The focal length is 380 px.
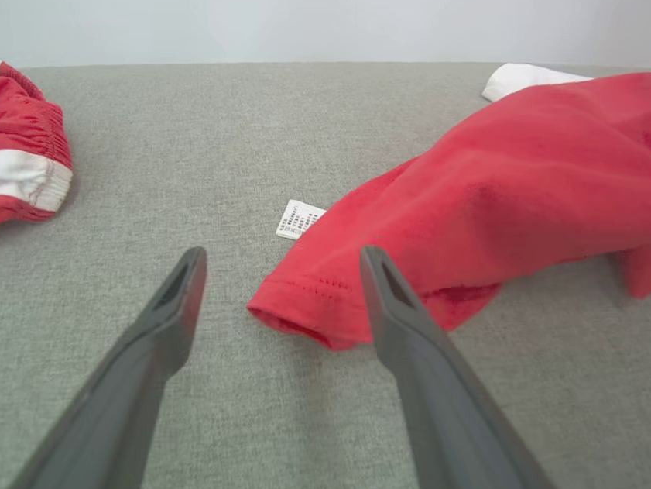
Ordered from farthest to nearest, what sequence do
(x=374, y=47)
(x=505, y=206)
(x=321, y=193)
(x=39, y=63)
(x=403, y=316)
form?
(x=374, y=47), (x=39, y=63), (x=321, y=193), (x=505, y=206), (x=403, y=316)

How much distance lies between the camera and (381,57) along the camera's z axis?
610mm

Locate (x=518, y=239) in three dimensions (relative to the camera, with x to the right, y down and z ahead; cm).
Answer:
(8.0, -0.2, 16.6)

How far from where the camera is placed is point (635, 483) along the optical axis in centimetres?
15.0

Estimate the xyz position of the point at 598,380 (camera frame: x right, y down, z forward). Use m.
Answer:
(0.119, 0.060, 0.174)

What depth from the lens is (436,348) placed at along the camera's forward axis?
7.8 centimetres

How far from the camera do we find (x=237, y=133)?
0.26m

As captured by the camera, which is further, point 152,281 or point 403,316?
point 152,281

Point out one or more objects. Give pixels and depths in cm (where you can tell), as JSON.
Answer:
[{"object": "elastic band", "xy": [53, 139]}, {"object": "garment", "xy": [317, 310], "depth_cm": 13.8}]

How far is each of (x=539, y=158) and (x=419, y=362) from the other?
143 millimetres

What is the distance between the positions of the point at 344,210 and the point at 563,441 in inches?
5.19

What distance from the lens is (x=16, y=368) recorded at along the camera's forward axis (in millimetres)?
133

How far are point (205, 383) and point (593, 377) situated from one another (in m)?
0.17

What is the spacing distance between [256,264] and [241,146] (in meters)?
0.10

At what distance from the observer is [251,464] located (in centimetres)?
13.1

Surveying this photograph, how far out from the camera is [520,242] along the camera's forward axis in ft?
0.55

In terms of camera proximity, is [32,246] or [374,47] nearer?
[32,246]

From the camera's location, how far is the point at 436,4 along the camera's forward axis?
0.58 m
